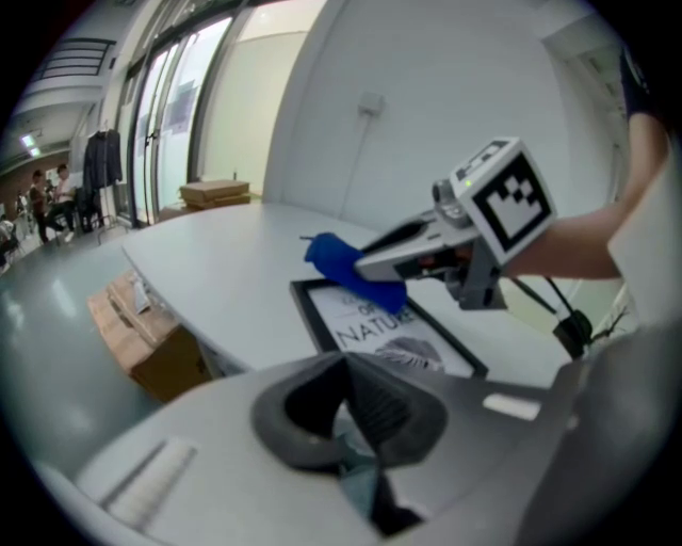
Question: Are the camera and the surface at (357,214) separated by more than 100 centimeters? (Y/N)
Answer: N

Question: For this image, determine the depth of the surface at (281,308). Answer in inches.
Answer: 6.3 inches

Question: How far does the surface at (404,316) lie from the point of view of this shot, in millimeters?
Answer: 187 millimeters

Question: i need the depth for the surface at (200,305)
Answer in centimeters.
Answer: 13.0 centimeters

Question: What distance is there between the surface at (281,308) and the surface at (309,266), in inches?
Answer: 4.1 inches

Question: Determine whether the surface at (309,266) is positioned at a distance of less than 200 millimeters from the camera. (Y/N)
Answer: N

